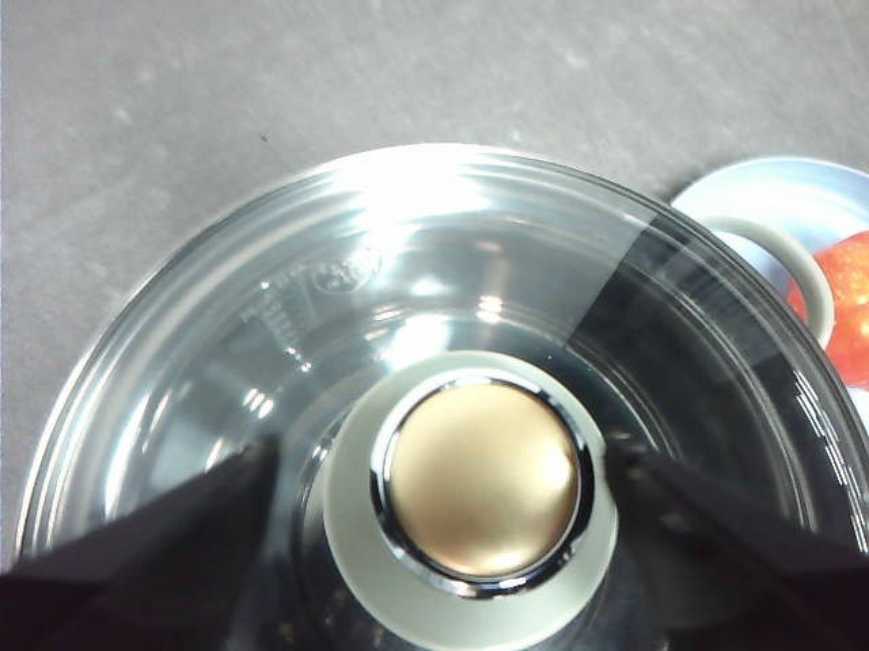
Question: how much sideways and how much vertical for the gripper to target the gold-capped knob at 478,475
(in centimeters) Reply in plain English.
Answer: Just 0.7 centimeters right and 0.4 centimeters down.

